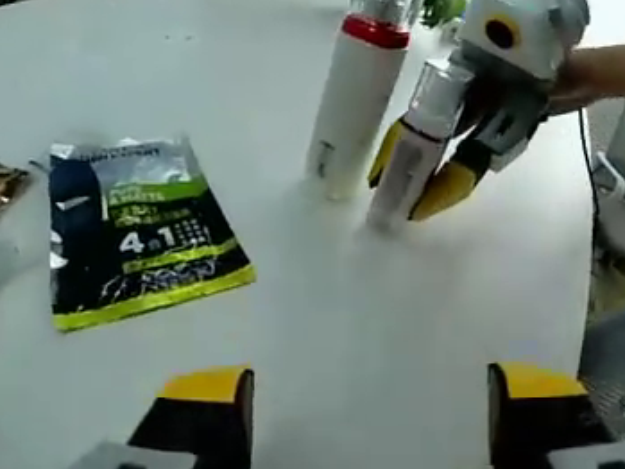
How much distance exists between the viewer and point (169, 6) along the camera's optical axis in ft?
2.097

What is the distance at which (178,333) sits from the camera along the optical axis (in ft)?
0.583

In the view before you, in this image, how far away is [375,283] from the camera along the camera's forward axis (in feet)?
0.752

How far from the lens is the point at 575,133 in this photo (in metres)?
0.620

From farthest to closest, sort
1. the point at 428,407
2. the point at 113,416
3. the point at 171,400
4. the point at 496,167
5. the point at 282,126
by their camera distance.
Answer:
the point at 282,126 → the point at 496,167 → the point at 428,407 → the point at 113,416 → the point at 171,400

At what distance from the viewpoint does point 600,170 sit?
3.906ft

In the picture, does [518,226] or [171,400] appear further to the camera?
[518,226]

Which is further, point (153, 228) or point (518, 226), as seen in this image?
point (518, 226)

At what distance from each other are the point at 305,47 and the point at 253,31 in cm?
10.4

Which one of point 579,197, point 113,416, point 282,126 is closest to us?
point 113,416

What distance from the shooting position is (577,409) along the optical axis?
0.071 m

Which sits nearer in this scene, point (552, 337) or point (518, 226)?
point (552, 337)

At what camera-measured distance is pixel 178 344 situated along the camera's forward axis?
17.4cm

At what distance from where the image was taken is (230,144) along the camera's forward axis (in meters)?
0.307

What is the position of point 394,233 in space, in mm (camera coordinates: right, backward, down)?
(59, -268, 0)

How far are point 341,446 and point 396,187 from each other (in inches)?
6.22

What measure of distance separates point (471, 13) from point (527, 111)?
81 mm

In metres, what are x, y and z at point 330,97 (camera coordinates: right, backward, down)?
(0.010, -0.239, -0.090)

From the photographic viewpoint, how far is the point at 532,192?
36.6 cm

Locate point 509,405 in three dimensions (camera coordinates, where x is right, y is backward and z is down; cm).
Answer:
(4.8, -8.0, 4.5)

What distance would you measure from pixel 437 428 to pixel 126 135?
30.6cm

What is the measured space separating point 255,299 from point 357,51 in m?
0.158

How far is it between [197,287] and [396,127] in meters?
0.151
